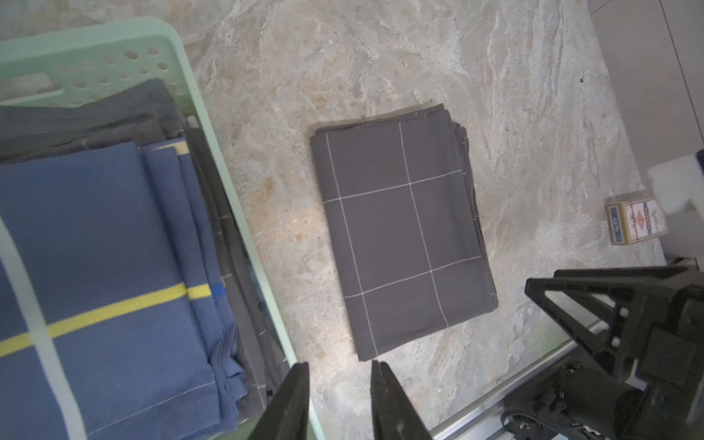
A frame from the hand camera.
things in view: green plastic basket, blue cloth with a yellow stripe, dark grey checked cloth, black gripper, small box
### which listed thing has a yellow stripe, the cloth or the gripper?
cloth

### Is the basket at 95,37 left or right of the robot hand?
left

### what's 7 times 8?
it's 56

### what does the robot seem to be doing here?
folding and stacking cloths

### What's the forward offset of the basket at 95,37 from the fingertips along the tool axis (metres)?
0.135 metres

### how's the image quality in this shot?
a bit soft, but clear enough

